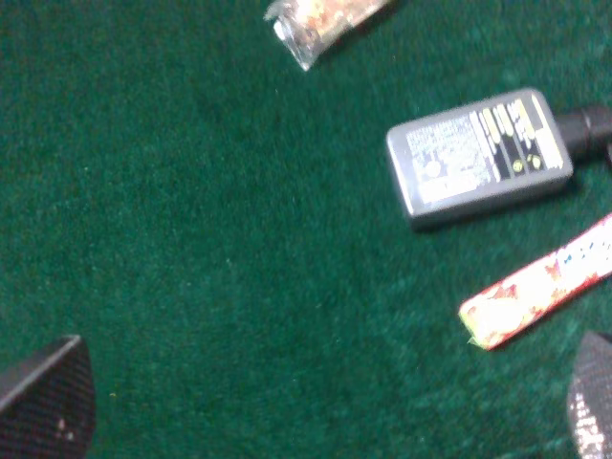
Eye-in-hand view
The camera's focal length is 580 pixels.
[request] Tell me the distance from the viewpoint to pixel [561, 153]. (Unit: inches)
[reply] 13.6 inches
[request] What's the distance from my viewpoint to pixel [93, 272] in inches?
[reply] 15.5 inches
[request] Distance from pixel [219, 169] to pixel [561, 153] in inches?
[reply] 8.6 inches
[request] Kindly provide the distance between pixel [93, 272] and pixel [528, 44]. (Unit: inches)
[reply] 13.2 inches
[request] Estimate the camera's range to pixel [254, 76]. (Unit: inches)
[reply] 16.5 inches
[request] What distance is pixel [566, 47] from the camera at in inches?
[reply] 15.8 inches
